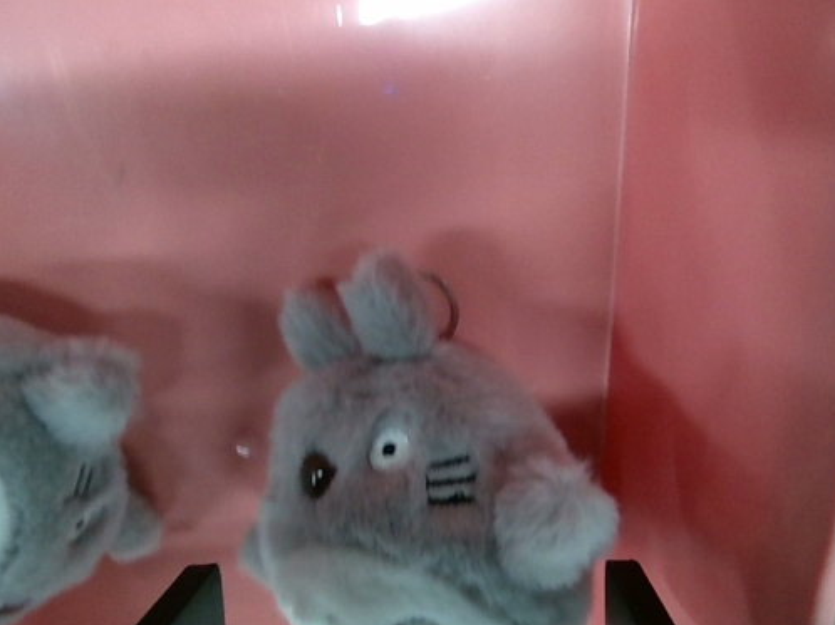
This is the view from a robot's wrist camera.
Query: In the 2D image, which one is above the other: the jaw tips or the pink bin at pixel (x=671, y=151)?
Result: In the 2D image, the pink bin at pixel (x=671, y=151) is above the jaw tips.
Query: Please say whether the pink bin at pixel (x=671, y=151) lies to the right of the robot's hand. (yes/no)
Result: yes
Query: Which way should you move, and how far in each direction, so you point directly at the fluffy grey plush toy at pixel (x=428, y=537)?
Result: 5 millimetres to the right and 22 millimetres up should do it.
